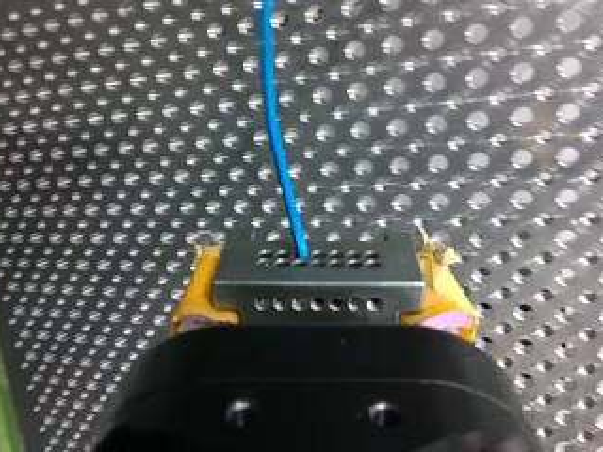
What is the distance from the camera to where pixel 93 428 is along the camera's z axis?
1.539ft

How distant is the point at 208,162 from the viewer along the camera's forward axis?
0.346 meters

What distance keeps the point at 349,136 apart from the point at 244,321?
0.200 m

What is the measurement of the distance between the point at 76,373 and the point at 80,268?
97mm

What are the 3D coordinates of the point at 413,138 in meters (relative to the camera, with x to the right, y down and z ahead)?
(0.058, -0.045, 0.288)

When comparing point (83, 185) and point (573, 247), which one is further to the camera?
point (83, 185)

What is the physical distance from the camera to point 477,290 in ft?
0.975

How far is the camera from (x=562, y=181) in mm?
264

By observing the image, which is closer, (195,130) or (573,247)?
(573,247)

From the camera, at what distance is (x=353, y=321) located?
115mm

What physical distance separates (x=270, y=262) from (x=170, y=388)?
46 mm

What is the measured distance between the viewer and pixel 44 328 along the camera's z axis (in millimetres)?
458

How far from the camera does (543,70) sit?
0.835ft

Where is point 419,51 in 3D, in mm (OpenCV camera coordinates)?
(57, -85, 275)

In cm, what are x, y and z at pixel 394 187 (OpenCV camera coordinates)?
(5.0, -2.1, 30.0)

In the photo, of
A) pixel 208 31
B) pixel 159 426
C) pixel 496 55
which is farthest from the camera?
pixel 208 31

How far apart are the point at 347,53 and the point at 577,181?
128 millimetres

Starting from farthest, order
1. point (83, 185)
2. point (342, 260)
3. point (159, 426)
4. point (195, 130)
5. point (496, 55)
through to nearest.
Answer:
point (83, 185) > point (195, 130) > point (496, 55) > point (342, 260) > point (159, 426)

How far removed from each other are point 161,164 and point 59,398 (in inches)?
9.56

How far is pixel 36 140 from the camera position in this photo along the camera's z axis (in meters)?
0.400

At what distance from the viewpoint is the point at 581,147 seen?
0.257m

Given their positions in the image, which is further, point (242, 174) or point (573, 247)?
point (242, 174)
